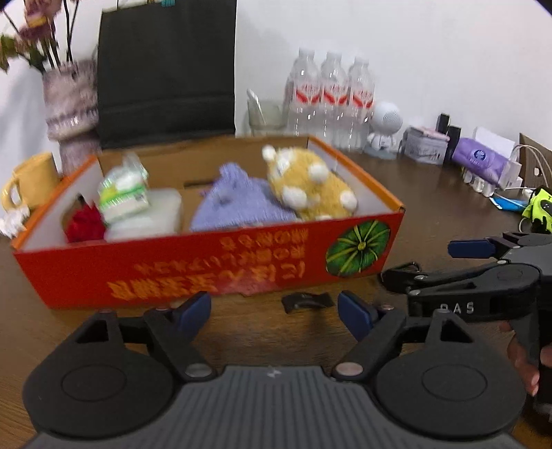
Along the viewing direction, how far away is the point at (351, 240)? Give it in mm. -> Roughly 194 mm.
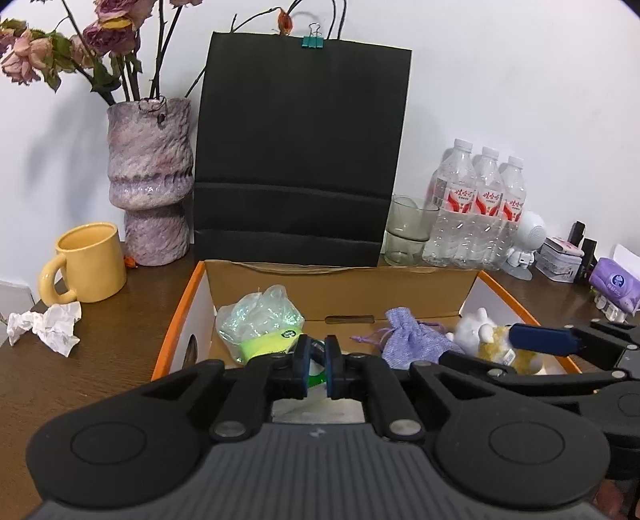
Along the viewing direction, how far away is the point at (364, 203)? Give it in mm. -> Roughly 378 mm.
